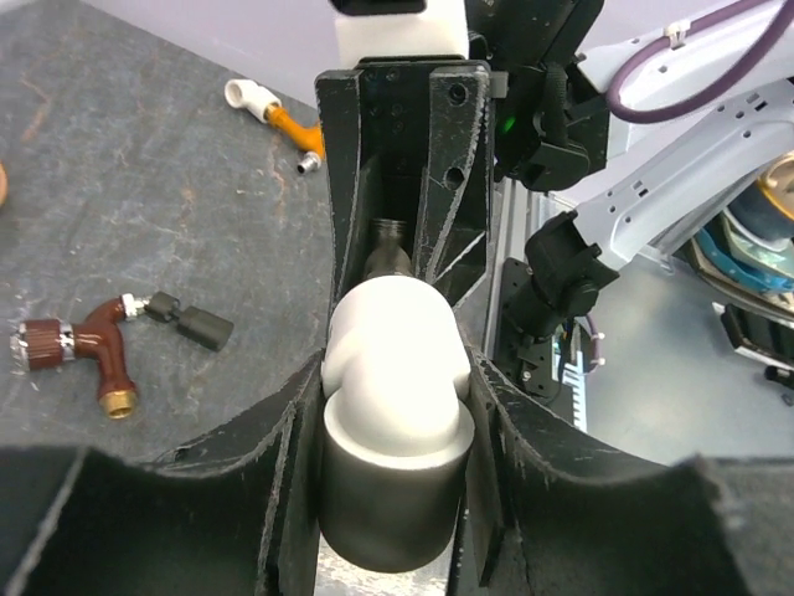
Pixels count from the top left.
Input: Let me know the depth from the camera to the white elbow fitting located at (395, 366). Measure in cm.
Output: 10.7 centimeters, roughly.
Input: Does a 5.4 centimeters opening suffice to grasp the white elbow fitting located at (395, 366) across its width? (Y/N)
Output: Y
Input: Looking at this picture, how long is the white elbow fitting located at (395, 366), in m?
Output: Around 0.072 meters, longest side.
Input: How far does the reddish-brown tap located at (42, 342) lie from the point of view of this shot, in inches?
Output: Depth: 13.9 inches.
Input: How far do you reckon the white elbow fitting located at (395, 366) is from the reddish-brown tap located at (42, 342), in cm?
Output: About 36.1 centimeters apart.
